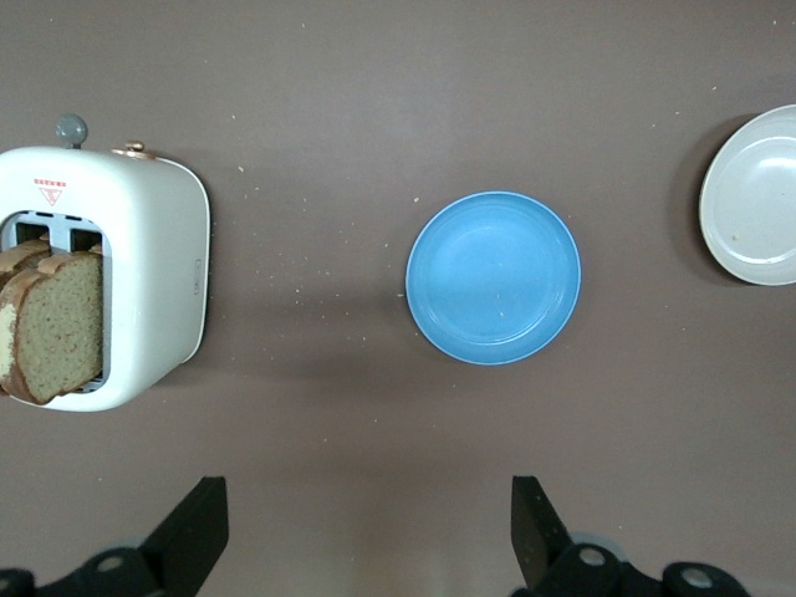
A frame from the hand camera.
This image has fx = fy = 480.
Input: As a diptych made by cutting this image in two, which panel shows the toaster, left or right?
Output: left
Input: If only the left half of the picture were kept, would the toaster be cropped out?
Output: no
